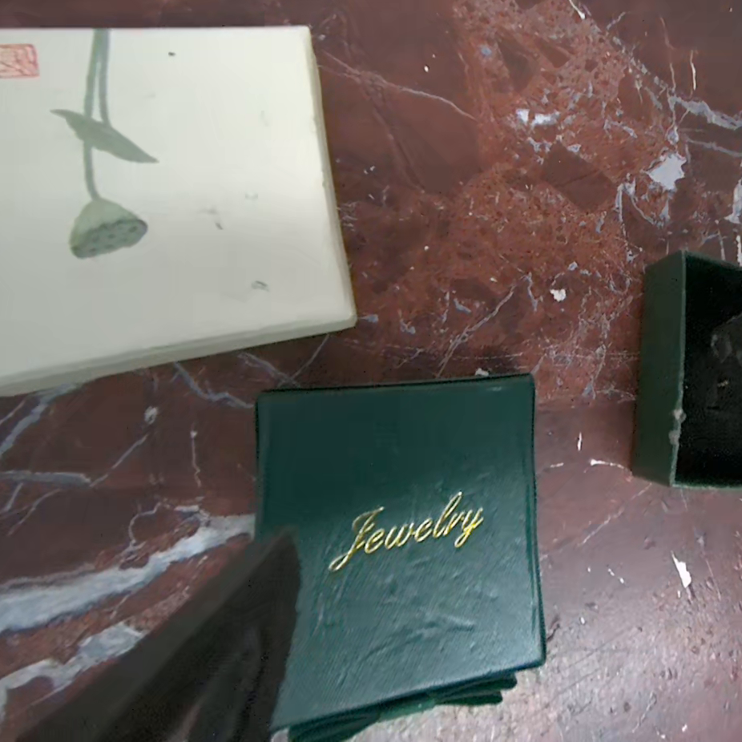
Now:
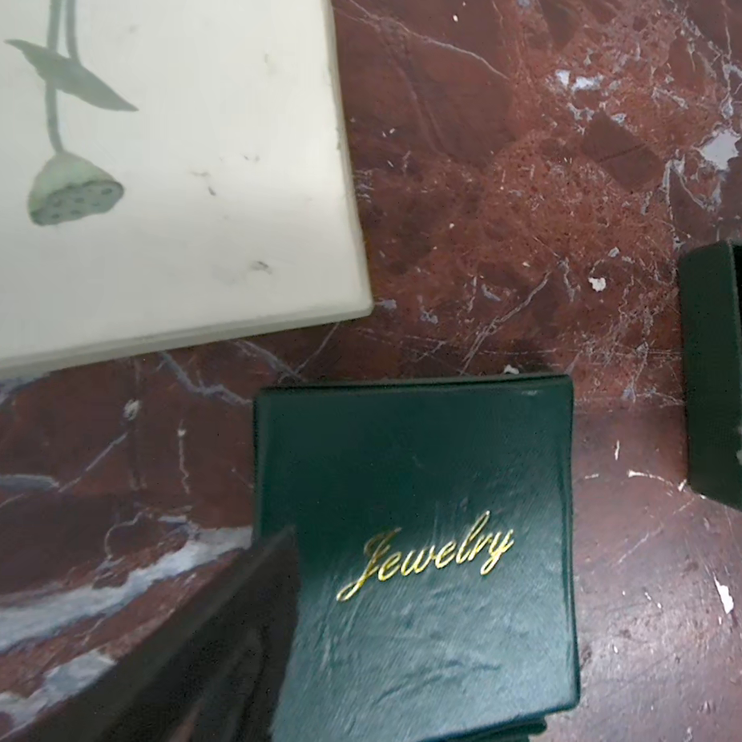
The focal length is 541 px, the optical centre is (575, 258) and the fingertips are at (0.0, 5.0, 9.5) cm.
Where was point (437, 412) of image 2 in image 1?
[413, 407]
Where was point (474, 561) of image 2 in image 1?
[449, 536]
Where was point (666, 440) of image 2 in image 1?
[624, 432]
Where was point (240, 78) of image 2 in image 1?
[241, 131]
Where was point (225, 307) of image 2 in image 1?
[231, 320]
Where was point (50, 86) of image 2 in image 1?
[86, 145]
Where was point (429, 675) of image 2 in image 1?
[411, 635]
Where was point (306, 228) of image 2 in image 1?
[298, 253]
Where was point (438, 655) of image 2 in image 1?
[418, 617]
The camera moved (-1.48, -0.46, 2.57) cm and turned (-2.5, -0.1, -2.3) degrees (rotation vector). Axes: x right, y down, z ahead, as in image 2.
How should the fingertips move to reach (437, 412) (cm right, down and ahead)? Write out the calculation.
In image 1: (413, 407)
Lens distortion: small
Without the rotation = (413, 407) rotated by (2.5, 0.1, 2.3) degrees = (410, 375)
Disparity in y = 375 - 412 = -37 px
Pixels from centre = 375 - 258 = 117 px
Depth = (focal length * move down - pixels from centre * move ahead) / disparity = (541 * (-0.46) - 117 * 2.57) / (-37) = (-248.86 - 300.69) / (-37) = -549.55 / (-37) = 14.9 cm
Right of the camera: about -3.8 cm
Down from the camera: about 4.0 cm
From the fingertips = (right, down, depth) - fingertips = (-3.8, 4.0, 14.9) - (0.0, 5.0, 9.5) = (-3.8, -1.0, 5.4) cm
Between the fingers? no
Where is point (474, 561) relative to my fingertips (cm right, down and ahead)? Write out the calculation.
In image 1: (449, 536)
Lens distortion: small
Without the rotation = (449, 536) rotated by (2.5, 0.1, 2.3) degrees = (442, 502)
Disparity in y = 502 - 561 = -59 px
Pixels from centre = 502 - 258 = 244 px
Depth = (focal length * move down - pixels from centre * move ahead) / disparity = (541 * (-0.46) - 244 * 2.57) / (-59) = (-248.86 - 627.08) / (-59) = -875.94 / (-59) = 14.8 cm
Right of the camera: about -2.8 cm
Down from the camera: about 7.8 cm
From the fingertips = (right, down, depth) - fingertips = (-2.8, 7.8, 14.8) - (0.0, 5.0, 9.5) = (-2.8, 2.8, 5.3) cm
Between the fingers? no
